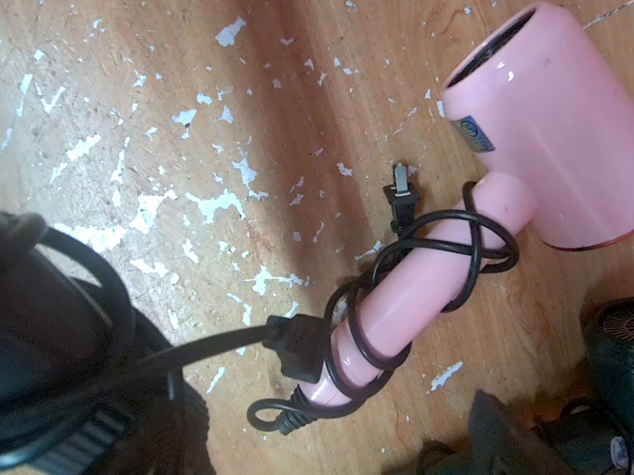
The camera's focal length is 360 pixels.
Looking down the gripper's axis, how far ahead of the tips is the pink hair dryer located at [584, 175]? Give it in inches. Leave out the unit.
4.3
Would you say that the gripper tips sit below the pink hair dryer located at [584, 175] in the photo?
yes
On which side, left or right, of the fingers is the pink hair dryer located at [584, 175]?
right
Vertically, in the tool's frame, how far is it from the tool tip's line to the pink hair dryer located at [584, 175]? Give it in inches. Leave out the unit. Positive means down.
-0.8
